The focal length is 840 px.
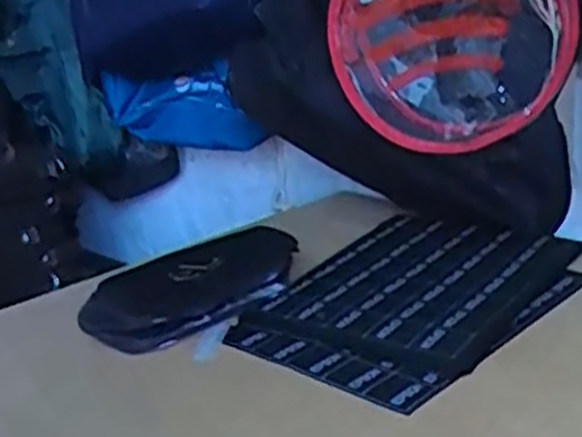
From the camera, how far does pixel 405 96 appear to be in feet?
2.635

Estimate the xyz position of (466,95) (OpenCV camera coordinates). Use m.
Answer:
(0.166, -0.117, 0.796)

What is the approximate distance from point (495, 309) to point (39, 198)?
0.629m

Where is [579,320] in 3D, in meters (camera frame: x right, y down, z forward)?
(0.242, 0.085, 0.706)

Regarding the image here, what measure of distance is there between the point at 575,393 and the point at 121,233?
3.502ft

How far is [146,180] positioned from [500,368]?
890 mm

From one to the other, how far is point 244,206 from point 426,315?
2.152 feet

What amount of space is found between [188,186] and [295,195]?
0.772ft

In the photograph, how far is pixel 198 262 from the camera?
820 mm

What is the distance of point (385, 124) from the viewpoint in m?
0.811

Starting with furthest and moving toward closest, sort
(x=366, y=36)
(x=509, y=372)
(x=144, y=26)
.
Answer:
(x=144, y=26) → (x=366, y=36) → (x=509, y=372)

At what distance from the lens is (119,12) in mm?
1125

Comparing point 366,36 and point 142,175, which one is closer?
point 366,36

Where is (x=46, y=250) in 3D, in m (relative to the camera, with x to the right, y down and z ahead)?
(-0.319, 0.042, 1.098)

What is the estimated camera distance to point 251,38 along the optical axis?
82.9 cm

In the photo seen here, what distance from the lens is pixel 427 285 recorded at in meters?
0.776

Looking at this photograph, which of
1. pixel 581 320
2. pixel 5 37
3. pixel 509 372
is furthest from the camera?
pixel 5 37

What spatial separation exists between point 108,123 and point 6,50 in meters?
0.214

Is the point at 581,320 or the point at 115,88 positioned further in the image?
the point at 115,88

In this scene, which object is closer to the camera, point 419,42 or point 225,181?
point 419,42

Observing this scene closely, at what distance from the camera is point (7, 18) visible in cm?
128.5

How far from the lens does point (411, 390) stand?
0.623 metres

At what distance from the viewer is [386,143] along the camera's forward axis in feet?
2.785
